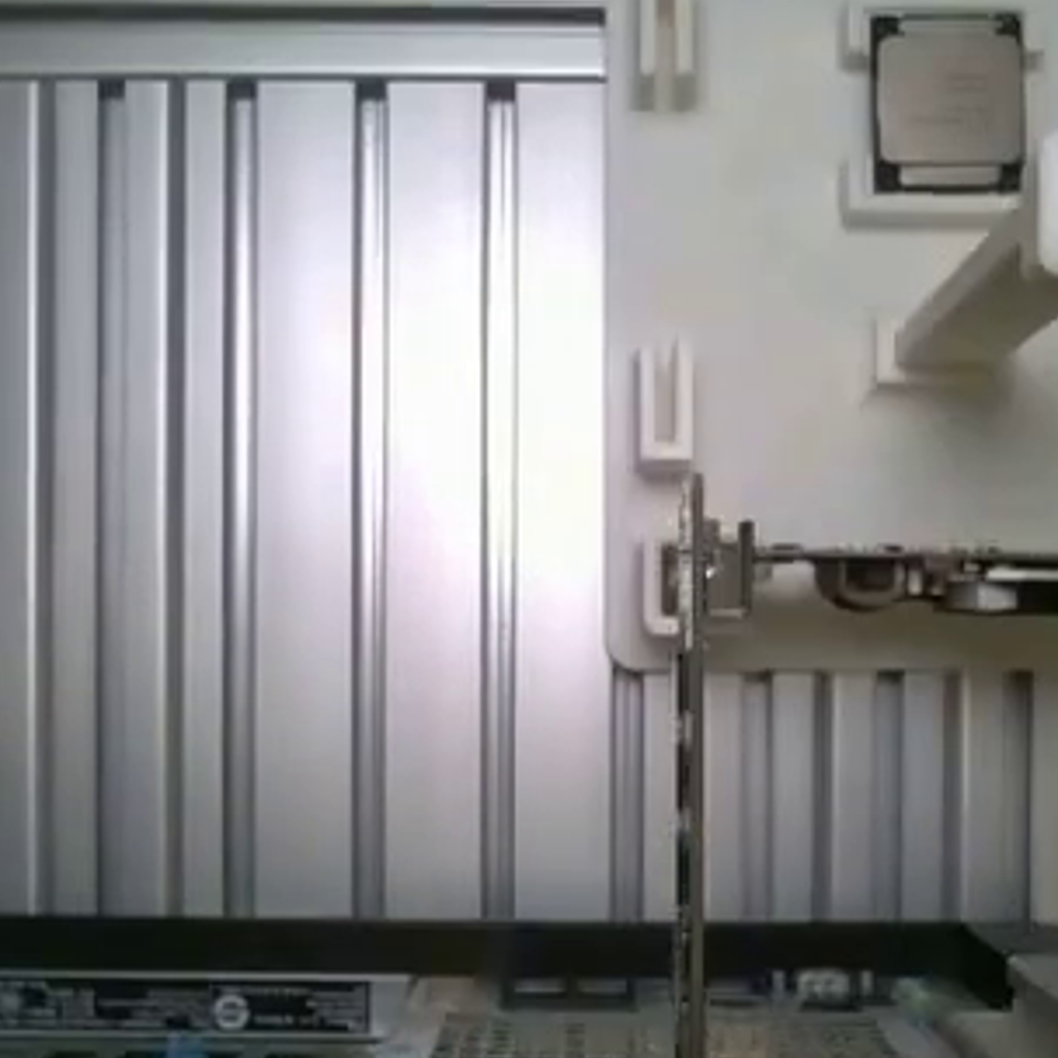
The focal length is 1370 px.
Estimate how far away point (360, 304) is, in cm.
41.5
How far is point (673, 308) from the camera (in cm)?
41.0
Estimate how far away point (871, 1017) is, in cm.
35.3
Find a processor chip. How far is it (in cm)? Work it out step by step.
Location: (941, 71)
Opposite edges: (948, 15), (948, 193)
Apparent size = 193 - 15 = 178 px
Actual size ≈ 5.3 cm
Distance = focal length · actual size / apparent size = 1370 · 5.3 / 178 = 40.8 cm
